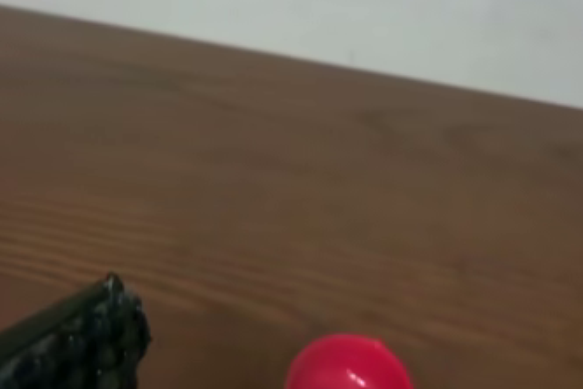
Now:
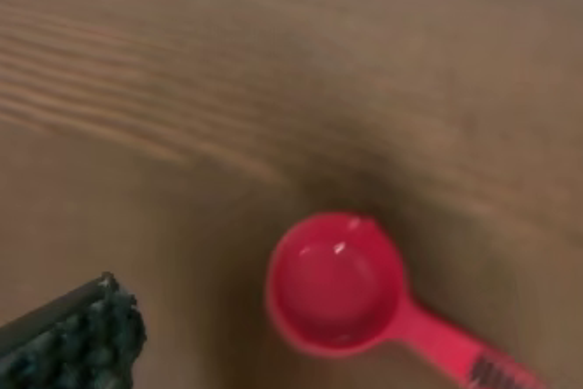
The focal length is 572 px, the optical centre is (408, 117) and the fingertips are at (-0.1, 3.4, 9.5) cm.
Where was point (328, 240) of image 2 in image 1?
[338, 363]
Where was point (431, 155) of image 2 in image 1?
[429, 295]
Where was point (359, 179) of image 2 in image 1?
[365, 318]
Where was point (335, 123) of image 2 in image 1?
[339, 271]
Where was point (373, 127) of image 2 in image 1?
[374, 273]
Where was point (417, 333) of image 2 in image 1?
out of view
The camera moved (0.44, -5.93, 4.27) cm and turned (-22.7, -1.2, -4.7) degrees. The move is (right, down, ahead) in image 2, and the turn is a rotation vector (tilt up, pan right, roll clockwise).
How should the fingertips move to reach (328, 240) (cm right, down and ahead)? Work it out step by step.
Match in image 1: (338, 363)
Lens distortion: small
With the camera's turn undone = (338, 363) rotated by (22.7, 1.2, 4.7) degrees = (346, 117)
Disparity in y = 117 - 240 = -123 px
Pixels from centre = 117 - 117 = 0 px
Depth = (focal length * move down - pixels from centre * move ahead) / disparity = (572 * (-5.93) - 0 * 4.27) / (-123) = (-3391.96 - 0) / (-123) = -3391.96 / (-123) = 27.6 cm
Right of the camera = (x - centre x) * depth / focal length = (328 - 408) * 27.6 / 572 = -3.9 cm
Down from the camera = (y - centre y) * depth / focal length = (240 - 117) * 27.6 / 572 = 5.9 cm
From the fingertips = (right, down, depth) - fingertips = (-3.9, 5.9, 27.6) - (-0.1, 3.4, 9.5) = (-3.8, 2.5, 18.1) cm
Between the fingers? no
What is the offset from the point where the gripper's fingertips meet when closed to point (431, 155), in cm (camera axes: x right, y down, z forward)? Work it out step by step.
Match in image 1: (429, 295)
Lens distortion: small
With the camera's turn undone = (429, 295) rotated by (22.7, 1.2, 4.7) degrees = (435, 65)
Disparity in y = 65 - 155 = -90 px
Pixels from centre = 65 - 117 = -52 px
Depth = (focal length * move down - pixels from centre * move ahead) / disparity = (572 * (-5.93) - (-52) * 4.27) / (-90) = (-3391.96 - (-222.04)) / (-90) = -3169.92 / (-90) = 35.2 cm
Right of the camera = (x - centre x) * depth / focal length = (431 - 408) * 35.2 / 572 = 1.4 cm
Down from the camera = (y - centre y) * depth / focal length = (155 - 117) * 35.2 / 572 = 2.3 cm
From the fingertips = (right, down, depth) - fingertips = (1.4, 2.3, 35.2) - (-0.1, 3.4, 9.5) = (1.5, -1.1, 25.7) cm
Between the fingers? no
